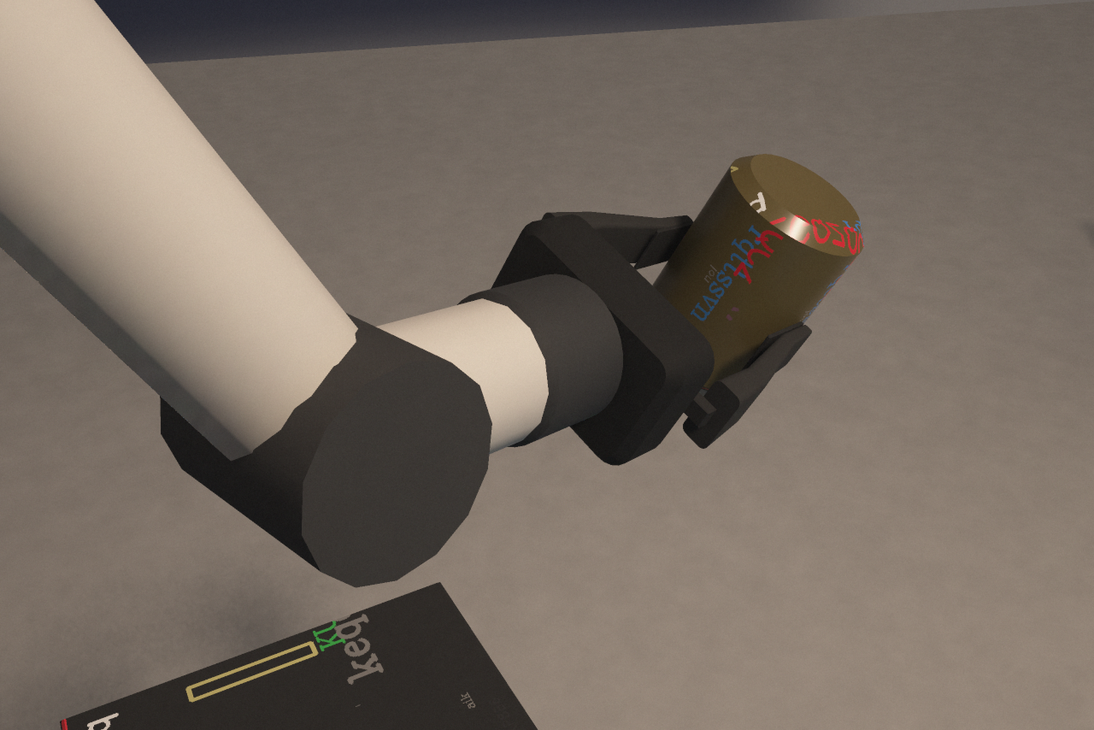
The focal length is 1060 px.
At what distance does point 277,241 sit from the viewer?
0.26 m

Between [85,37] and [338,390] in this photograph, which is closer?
[85,37]

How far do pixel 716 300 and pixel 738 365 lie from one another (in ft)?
0.11

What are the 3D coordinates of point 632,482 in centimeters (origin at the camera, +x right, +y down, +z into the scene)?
(13.0, 18.0, 161.8)

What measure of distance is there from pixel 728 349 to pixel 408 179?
251.4 centimetres

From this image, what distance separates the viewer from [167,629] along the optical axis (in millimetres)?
1379

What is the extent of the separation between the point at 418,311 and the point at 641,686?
3.597 ft

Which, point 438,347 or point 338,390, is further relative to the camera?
point 438,347

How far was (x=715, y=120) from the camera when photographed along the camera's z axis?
127.11 inches

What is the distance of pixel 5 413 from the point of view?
1878 mm

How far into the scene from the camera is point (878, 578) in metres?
1.41

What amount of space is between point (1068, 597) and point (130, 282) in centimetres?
140.0

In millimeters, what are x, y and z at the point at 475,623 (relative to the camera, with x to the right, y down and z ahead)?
(-92, 334, 1365)

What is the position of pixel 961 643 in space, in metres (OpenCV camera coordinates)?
(0.510, 0.342, 1.299)

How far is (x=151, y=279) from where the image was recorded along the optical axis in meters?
0.23

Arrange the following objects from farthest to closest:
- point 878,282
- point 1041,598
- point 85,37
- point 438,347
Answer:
point 878,282 > point 1041,598 > point 438,347 > point 85,37

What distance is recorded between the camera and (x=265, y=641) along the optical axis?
135.2cm

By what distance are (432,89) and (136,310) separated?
11.780ft

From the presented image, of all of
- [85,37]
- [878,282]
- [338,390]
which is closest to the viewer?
[85,37]

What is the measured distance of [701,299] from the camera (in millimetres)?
449

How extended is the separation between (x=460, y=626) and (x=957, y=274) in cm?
221.1

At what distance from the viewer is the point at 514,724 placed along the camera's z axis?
0.561 feet

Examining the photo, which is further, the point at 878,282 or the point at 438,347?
the point at 878,282
